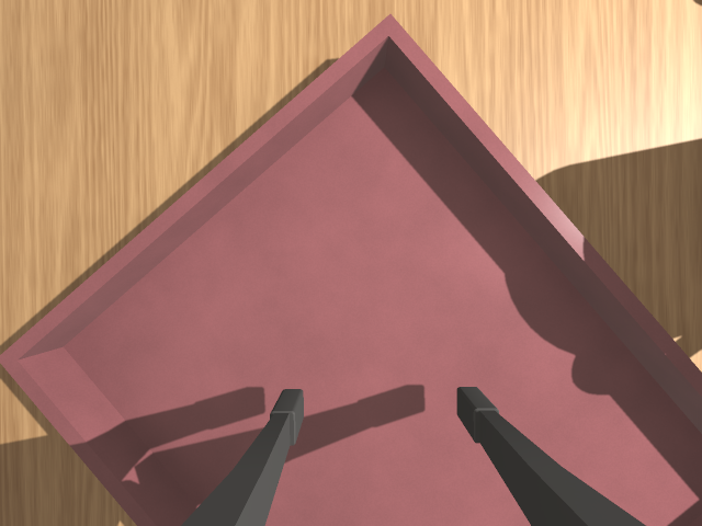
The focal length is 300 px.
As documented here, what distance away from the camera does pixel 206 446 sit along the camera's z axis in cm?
14.9

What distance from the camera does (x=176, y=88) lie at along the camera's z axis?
0.496 ft

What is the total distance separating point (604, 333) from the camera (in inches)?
5.68

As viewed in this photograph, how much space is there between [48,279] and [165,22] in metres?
0.14

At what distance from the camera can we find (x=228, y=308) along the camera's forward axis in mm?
148

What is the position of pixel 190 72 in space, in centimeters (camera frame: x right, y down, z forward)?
(-8.1, -9.6, 15.1)

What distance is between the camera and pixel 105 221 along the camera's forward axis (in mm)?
152

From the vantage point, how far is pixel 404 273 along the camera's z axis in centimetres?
14.6

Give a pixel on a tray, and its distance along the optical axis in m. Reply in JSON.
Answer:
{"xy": [373, 318], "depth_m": 0.147}

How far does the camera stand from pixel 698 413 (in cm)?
13.4

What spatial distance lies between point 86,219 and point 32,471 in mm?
133

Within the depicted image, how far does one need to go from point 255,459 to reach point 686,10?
26.7 cm

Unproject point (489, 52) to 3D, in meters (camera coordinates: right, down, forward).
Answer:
(0.068, -0.104, 0.148)

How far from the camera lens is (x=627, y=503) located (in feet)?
0.47

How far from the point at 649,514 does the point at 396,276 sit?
0.549ft
